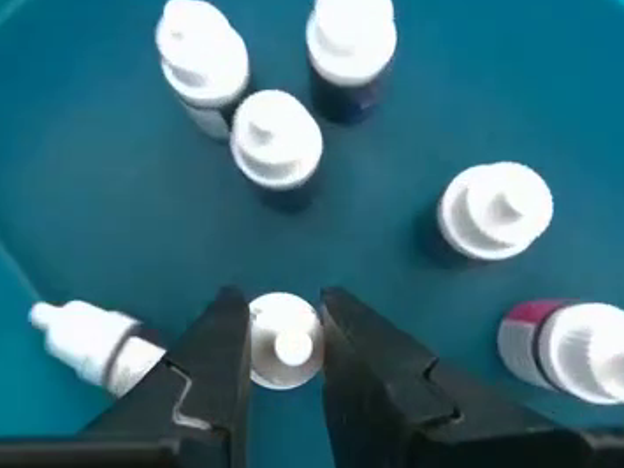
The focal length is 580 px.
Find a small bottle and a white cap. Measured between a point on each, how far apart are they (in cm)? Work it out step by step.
Small bottle: pixel (204, 64), depth ≈ 11.4 cm
White cap: pixel (494, 206), depth ≈ 10.1 cm
Offset across the image ≈ 5.9 cm
Depth offset = 11.4 - 10.1 = 1.3 cm
Total distance = √(offset across the image² + depth offset²) = √(5.9² + 1.3²) = 6.0 cm
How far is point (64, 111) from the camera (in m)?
0.160
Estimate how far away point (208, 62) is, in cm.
11.4
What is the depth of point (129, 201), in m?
0.154
